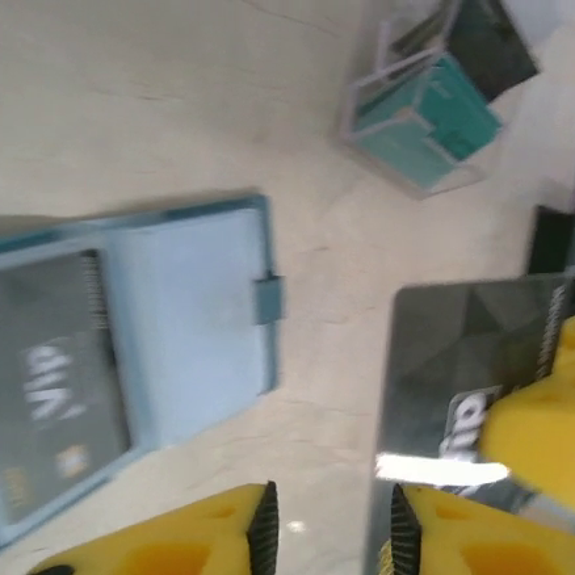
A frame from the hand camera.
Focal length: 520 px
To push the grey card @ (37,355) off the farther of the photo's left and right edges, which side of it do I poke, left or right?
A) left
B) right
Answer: A)
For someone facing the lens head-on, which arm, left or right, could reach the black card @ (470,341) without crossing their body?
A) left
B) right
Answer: A)
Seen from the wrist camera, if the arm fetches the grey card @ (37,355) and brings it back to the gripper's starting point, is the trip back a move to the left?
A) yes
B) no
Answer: B)
